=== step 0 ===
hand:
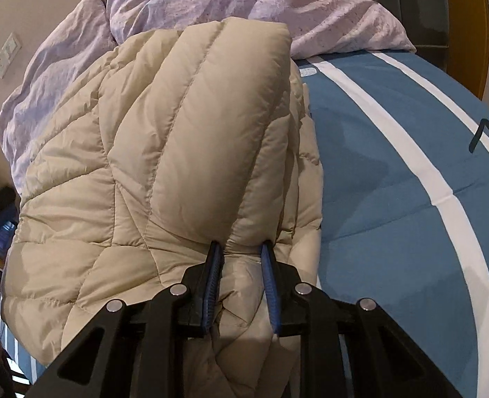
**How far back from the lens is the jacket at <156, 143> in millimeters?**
98 millimetres

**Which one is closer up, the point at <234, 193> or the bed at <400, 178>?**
the point at <234, 193>

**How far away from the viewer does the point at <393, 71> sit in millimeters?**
226 millimetres

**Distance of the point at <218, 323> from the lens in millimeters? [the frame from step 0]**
85 millimetres

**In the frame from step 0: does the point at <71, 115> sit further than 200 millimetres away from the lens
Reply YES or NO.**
NO

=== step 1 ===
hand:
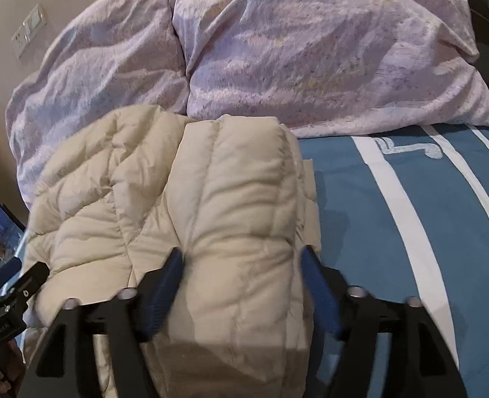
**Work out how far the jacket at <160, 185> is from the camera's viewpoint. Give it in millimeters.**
134 millimetres

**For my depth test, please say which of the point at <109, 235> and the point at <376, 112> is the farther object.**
the point at <376, 112>

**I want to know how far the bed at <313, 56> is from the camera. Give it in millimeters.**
199 millimetres

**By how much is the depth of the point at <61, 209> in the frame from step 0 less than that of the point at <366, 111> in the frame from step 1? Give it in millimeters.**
123 millimetres

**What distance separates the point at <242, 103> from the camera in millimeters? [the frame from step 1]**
260 millimetres

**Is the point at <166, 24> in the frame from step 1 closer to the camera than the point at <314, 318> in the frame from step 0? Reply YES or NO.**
NO

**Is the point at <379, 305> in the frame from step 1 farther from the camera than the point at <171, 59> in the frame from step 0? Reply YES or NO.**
NO

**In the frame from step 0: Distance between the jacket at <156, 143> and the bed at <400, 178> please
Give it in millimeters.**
177 millimetres

